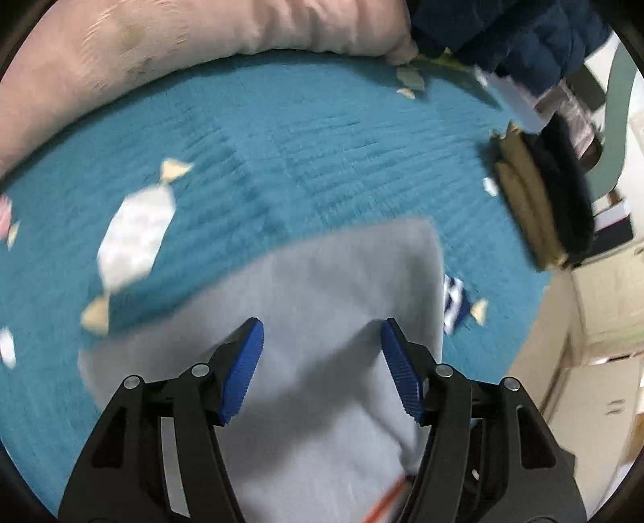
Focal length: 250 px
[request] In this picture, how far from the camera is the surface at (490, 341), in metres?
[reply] 0.246 metres
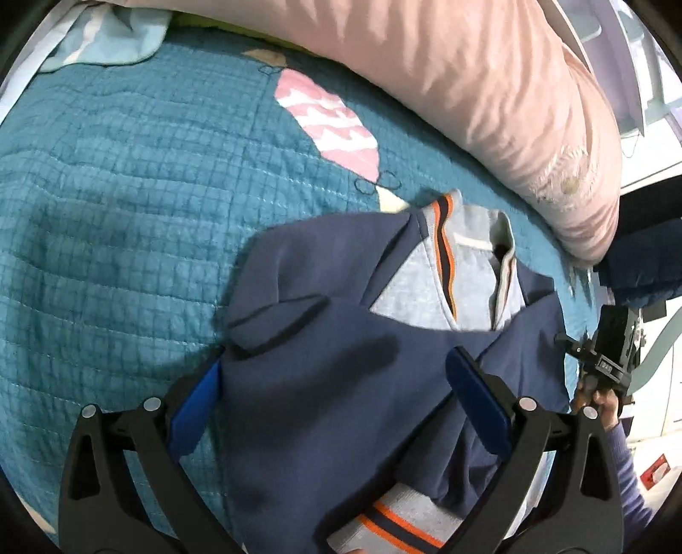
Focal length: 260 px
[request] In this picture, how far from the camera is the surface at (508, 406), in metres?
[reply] 0.067 metres
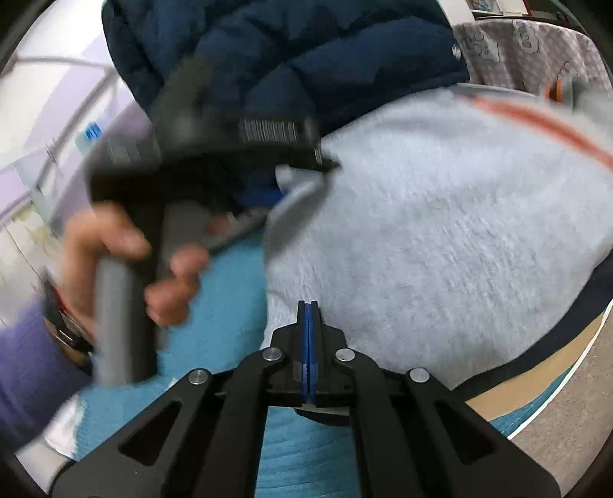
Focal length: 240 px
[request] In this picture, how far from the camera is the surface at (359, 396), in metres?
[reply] 0.060 metres
